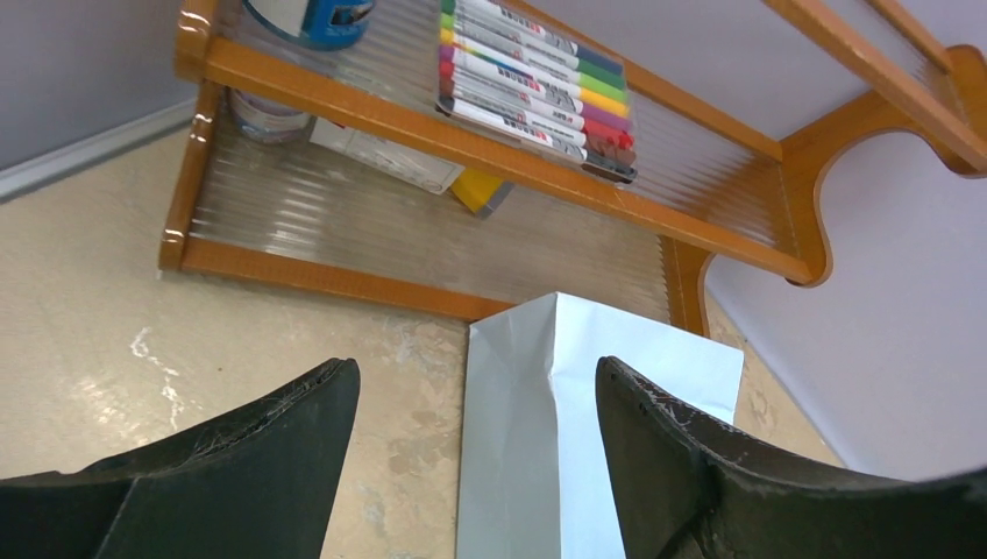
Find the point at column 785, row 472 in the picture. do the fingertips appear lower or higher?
The fingertips are higher in the picture.
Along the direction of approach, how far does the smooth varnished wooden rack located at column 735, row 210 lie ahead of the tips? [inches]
About 9.6 in.
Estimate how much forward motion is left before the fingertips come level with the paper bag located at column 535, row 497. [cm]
The paper bag located at column 535, row 497 is 2.4 cm ahead.
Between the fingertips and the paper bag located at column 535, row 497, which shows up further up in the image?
In the image, the fingertips appear further up.
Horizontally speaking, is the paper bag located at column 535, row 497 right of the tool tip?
Yes.
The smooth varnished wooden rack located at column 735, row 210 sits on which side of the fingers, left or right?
My answer: right.
